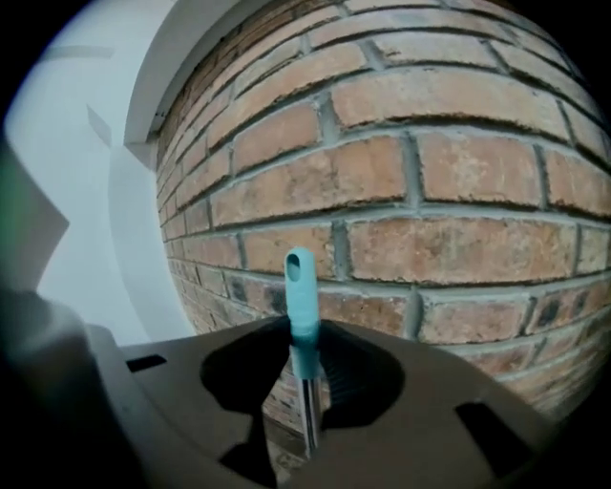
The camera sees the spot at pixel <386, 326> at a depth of 10.0 cm.
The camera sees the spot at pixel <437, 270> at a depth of 7.7 cm.
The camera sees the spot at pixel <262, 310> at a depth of 17.1 cm.
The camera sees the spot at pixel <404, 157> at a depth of 7.4 cm.
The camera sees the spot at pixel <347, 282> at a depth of 11.0 cm.
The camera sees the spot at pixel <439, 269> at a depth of 7.6 cm.
